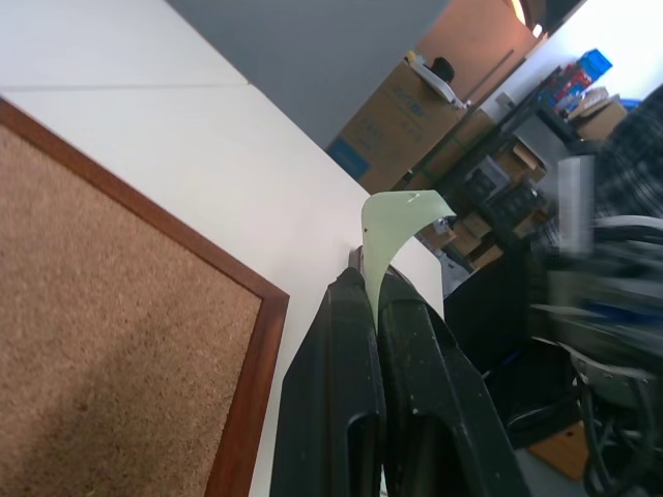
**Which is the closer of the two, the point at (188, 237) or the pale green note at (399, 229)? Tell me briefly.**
Going with the pale green note at (399, 229).

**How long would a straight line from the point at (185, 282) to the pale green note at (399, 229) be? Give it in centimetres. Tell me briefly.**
It comes to 16.1 cm.

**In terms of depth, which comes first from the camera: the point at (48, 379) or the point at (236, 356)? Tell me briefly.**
The point at (48, 379).

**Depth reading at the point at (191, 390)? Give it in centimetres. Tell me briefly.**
Approximately 17.8 cm.

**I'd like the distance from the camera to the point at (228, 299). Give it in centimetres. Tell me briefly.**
23.4 cm or so.

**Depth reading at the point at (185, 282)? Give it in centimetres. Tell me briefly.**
Somewhere near 22.0 cm.

